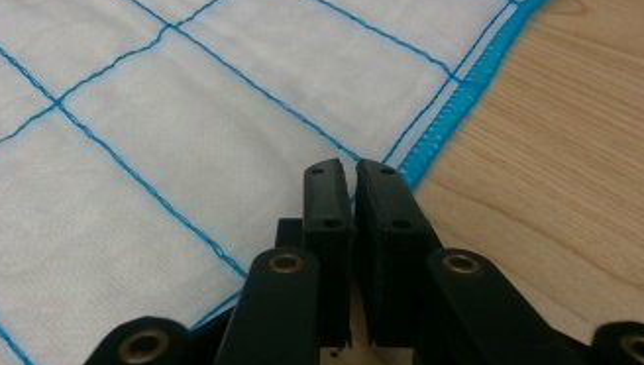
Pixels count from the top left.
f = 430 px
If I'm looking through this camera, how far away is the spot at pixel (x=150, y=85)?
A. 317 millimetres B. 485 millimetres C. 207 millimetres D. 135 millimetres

D. 135 millimetres

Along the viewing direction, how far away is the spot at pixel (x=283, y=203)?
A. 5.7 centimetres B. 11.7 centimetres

B. 11.7 centimetres

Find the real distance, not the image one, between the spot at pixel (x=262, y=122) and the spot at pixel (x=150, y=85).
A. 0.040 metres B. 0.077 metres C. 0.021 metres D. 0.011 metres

A. 0.040 metres

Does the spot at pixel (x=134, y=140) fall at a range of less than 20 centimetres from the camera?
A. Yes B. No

A. Yes

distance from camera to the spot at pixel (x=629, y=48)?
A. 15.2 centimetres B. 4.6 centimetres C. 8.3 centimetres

A. 15.2 centimetres

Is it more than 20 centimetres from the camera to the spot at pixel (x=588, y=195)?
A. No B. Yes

A. No

